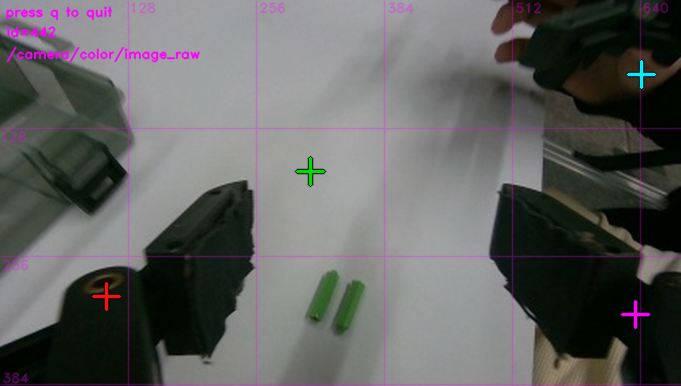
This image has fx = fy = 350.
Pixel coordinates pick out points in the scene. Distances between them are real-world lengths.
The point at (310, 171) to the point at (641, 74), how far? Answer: 21.8 cm.
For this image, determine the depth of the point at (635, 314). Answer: 6.3 cm.
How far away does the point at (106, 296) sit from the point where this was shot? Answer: 6.0 cm.
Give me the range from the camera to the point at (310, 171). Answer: 21.0 cm.
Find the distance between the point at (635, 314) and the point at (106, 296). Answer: 9.4 cm.
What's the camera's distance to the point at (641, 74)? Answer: 22.0 cm.
